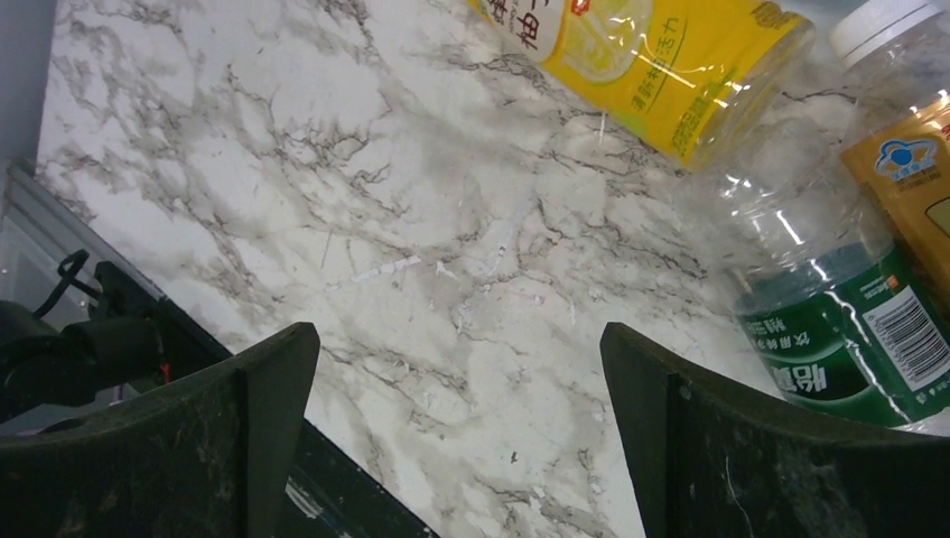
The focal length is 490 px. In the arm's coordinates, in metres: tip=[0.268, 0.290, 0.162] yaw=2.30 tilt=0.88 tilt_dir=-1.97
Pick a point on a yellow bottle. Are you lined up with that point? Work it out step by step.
Yellow bottle: at (640, 57)
Going straight down, the gripper lands at: (580, 280)
Offset right in the image ≈ 0.041 m
Offset up in the image ≈ 0.097 m
Image right, in the arm's axes = (cos(yaw), sin(yaw)) = (cos(2.30), sin(2.30)) = (-0.666, 0.746)
Image up, in the arm's axes = (-sin(yaw), cos(yaw)) = (-0.746, -0.666)
Move = offset right * image right + offset up * image up = 0.041 * (-0.666, 0.746) + 0.097 * (-0.746, -0.666) = (-0.100, -0.034) m
Goal = tip + move = (0.268, 0.290) + (-0.100, -0.034) = (0.168, 0.256) m
Distance to move = sqrt((-0.100)^2 + (-0.034)^2) = 0.106 m
Lined up (within 0.02 m)? 0.106 >= 0.02, so no
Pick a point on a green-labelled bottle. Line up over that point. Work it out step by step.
Green-labelled bottle: at (840, 325)
Going straight down, the gripper lands at: (580, 280)
Offset right in the image ≈ 0.114 m
Offset up in the image ≈ -0.004 m
Image right, in the arm's axes = (cos(yaw), sin(yaw)) = (cos(2.30), sin(2.30)) = (-0.666, 0.746)
Image up, in the arm's axes = (-sin(yaw), cos(yaw)) = (-0.746, -0.666)
Move = offset right * image right + offset up * image up = 0.114 * (-0.666, 0.746) + (-0.004) * (-0.746, -0.666) = (-0.073, 0.088) m
Goal = tip + move = (0.268, 0.290) + (-0.073, 0.088) = (0.195, 0.378) m
Distance to move = sqrt((-0.073)^2 + 0.088^2) = 0.114 m
Lined up already (within 0.02 m)? 0.114 >= 0.02, so no
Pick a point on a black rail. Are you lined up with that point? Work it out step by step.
Black rail: at (347, 484)
Going straight down, the gripper lands at: (580, 280)
Offset right in the image ≈ -0.184 m
Offset up in the image ≈ -0.173 m
Image right, in the arm's axes = (cos(yaw), sin(yaw)) = (cos(2.30), sin(2.30)) = (-0.666, 0.746)
Image up, in the arm's axes = (-sin(yaw), cos(yaw)) = (-0.746, -0.666)
Move = offset right * image right + offset up * image up = -0.184 * (-0.666, 0.746) + (-0.173) * (-0.746, -0.666) = (0.252, -0.022) m
Goal = tip + move = (0.268, 0.290) + (0.252, -0.022) = (0.520, 0.268) m
Distance to move = sqrt(0.252^2 + (-0.022)^2) = 0.253 m
Lined up (within 0.02 m)? 0.253 >= 0.02, so no
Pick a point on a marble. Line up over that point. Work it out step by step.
Marble: at (459, 416)
Going straight down, the gripper lands at: (580, 280)
Offset right in the image ≈ -0.081 m
Offset up in the image ≈ -0.097 m
Image right, in the arm's axes = (cos(yaw), sin(yaw)) = (cos(2.30), sin(2.30)) = (-0.666, 0.746)
Image up, in the arm's axes = (-sin(yaw), cos(yaw)) = (-0.746, -0.666)
Move = offset right * image right + offset up * image up = -0.081 * (-0.666, 0.746) + (-0.097) * (-0.746, -0.666) = (0.126, 0.004) m
Goal = tip + move = (0.268, 0.290) + (0.126, 0.004) = (0.394, 0.294) m
Distance to move = sqrt(0.126^2 + 0.004^2) = 0.126 m
Lined up already (within 0.02 m)? 0.126 >= 0.02, so no
